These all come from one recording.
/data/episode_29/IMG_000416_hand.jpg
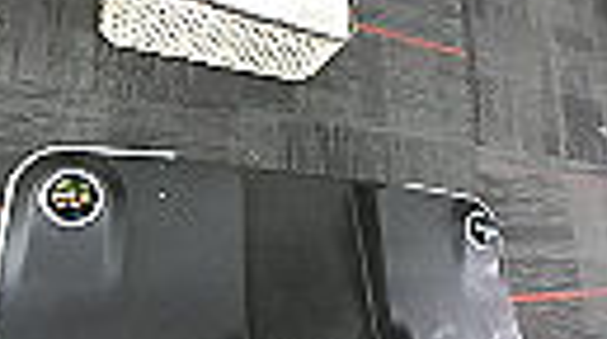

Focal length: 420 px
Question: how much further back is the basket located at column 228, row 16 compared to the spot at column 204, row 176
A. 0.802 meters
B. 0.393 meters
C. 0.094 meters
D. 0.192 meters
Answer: D

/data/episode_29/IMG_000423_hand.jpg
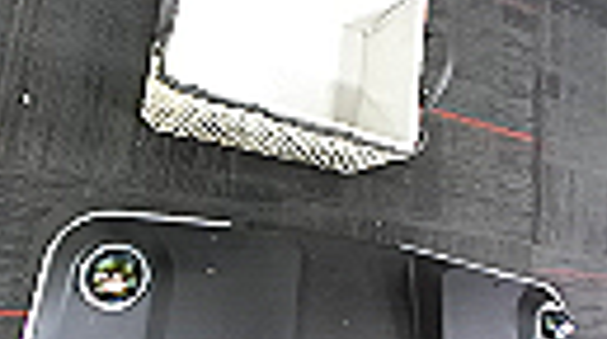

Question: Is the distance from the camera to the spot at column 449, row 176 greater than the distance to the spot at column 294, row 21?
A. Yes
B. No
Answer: A

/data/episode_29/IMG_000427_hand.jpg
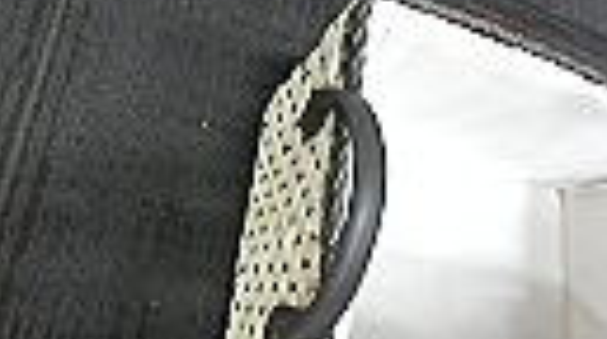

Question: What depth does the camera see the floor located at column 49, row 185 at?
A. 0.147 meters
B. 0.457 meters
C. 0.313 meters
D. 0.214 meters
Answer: C

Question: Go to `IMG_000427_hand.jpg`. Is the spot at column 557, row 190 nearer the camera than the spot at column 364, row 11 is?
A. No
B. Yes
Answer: A

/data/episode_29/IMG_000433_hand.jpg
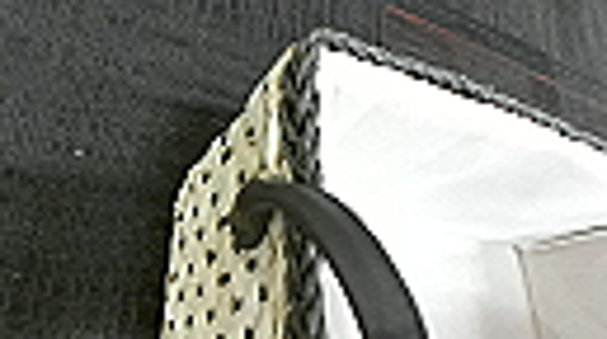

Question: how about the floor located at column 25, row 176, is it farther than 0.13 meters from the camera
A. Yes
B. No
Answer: A

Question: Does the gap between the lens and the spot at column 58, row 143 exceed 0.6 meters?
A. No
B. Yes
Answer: A

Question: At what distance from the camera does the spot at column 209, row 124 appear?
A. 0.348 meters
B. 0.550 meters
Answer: A

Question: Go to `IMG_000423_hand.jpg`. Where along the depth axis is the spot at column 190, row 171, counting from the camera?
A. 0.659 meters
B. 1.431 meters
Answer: A

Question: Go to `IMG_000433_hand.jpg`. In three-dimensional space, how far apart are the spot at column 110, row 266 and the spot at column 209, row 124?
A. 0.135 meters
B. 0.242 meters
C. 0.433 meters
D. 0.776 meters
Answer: A

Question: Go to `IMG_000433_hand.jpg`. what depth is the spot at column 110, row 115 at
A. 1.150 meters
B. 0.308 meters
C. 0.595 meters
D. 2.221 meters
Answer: B

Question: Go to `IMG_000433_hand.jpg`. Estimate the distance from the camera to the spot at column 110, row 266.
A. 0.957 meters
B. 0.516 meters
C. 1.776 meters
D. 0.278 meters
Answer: D

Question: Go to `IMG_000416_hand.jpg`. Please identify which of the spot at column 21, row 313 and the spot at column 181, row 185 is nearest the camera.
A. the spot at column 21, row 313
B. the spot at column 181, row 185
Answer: A

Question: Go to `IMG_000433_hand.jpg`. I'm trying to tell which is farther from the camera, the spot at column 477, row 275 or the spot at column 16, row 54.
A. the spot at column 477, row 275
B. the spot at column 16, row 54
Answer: A

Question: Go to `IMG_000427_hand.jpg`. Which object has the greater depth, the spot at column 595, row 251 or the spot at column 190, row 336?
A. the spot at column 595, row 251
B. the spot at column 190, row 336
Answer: A

